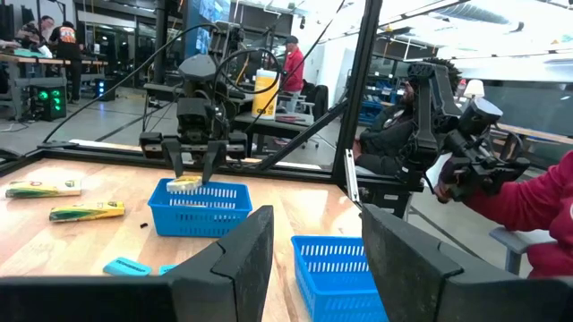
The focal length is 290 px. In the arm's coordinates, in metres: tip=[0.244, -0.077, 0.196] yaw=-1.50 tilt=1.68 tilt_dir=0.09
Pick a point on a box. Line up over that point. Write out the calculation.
Box: pixel (185, 182)
Going straight down, the gripper lands: below the image
Error right in the image: about -0.159 m
Error up in the image: about 0.336 m
Image right, in the arm's axes = (cos(yaw), sin(yaw)) = (cos(-1.50), sin(-1.50)) = (0.071, -0.997)
Image up, in the arm's axes = (-sin(yaw), cos(yaw)) = (0.997, 0.071)
Move = error right * image right + error up * image up = -0.159 * (0.071, -0.997) + 0.336 * (0.997, 0.071) = (0.324, 0.182) m
New position = tip + move = (0.244, -0.077) + (0.324, 0.182) = (0.568, 0.105) m
Length of the move = sqrt(0.324^2 + 0.182^2) = 0.372 m
Lined up before the move (within 0.02 m)? 0.372 >= 0.02, so no
